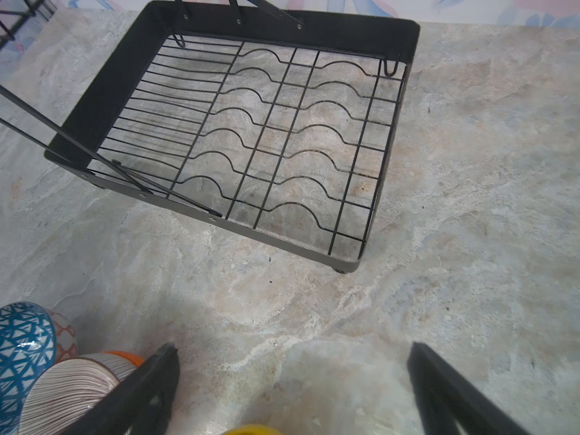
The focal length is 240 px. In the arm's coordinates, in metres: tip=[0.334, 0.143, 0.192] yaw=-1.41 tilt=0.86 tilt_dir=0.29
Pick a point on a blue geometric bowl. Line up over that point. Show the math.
Blue geometric bowl: at (12, 345)
Where the gripper would land: (315, 335)
Gap right in the picture: about -0.331 m
Gap up in the picture: about -0.009 m
Picture right, in the arm's axes = (cos(yaw), sin(yaw)) = (cos(-1.41), sin(-1.41)) = (0.160, -0.987)
Picture up, in the arm's axes = (-sin(yaw), cos(yaw)) = (0.987, 0.160)
Move = gap right * picture right + gap up * picture up = -0.331 * (0.160, -0.987) + (-0.009) * (0.987, 0.160) = (-0.062, 0.325) m
Goal = tip + move = (0.334, 0.143) + (-0.062, 0.325) = (0.272, 0.468) m
Distance to move = sqrt((-0.062)^2 + 0.325^2) = 0.331 m
Lined up to begin with (within 0.02 m)? 0.331 >= 0.02, so no
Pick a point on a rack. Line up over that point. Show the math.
Rack: at (231, 120)
Where the gripper would land: (315, 335)
Gap right in the picture: about -0.110 m
Gap up in the picture: about 0.268 m
Picture right, in the arm's axes = (cos(yaw), sin(yaw)) = (cos(-1.41), sin(-1.41)) = (0.160, -0.987)
Picture up, in the arm's axes = (-sin(yaw), cos(yaw)) = (0.987, 0.160)
Move = gap right * picture right + gap up * picture up = -0.110 * (0.160, -0.987) + 0.268 * (0.987, 0.160) = (0.247, 0.151) m
Goal = tip + move = (0.334, 0.143) + (0.247, 0.151) = (0.581, 0.294) m
Distance to move = sqrt(0.247^2 + 0.151^2) = 0.289 m
Lined up to begin with (within 0.02 m)? 0.289 >= 0.02, so no
